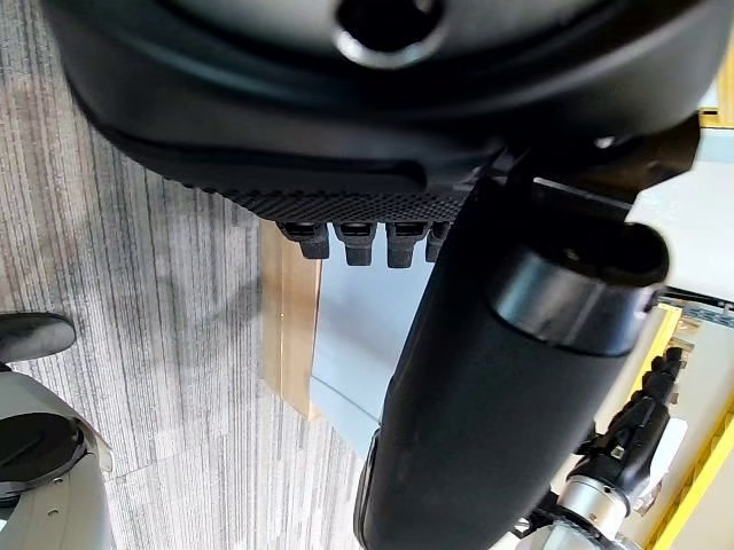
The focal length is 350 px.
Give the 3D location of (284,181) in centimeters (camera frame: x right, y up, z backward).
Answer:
(-1.9, 2.1, -6.7)

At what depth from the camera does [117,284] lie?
54.4 cm

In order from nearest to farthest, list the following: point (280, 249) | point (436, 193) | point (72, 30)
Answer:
1. point (72, 30)
2. point (436, 193)
3. point (280, 249)

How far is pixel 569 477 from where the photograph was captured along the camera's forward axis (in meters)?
0.321

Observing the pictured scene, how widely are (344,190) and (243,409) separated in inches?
33.12

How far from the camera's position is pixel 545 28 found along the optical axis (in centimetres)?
4.6

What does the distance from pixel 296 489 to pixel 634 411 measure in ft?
3.373

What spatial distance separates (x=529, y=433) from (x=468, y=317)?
0.029m

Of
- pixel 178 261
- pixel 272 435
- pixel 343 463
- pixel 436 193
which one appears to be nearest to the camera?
pixel 436 193

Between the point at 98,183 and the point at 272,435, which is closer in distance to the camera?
the point at 98,183

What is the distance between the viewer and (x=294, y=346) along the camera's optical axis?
29.34 inches

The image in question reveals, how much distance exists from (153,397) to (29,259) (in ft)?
0.977

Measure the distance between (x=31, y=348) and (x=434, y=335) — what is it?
653mm

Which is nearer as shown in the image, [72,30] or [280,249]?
[72,30]

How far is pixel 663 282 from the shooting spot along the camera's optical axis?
0.194 ft

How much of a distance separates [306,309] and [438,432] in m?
0.636

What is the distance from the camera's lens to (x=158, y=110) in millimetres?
50

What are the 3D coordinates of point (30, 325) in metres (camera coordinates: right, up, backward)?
(-0.488, -0.052, -0.476)

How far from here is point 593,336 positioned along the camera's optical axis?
0.063m

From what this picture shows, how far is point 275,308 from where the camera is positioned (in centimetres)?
74.9

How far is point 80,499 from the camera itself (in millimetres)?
239

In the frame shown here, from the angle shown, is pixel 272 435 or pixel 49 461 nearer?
pixel 49 461

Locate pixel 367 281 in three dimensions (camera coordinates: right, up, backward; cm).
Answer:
(-2.5, 1.1, -53.3)
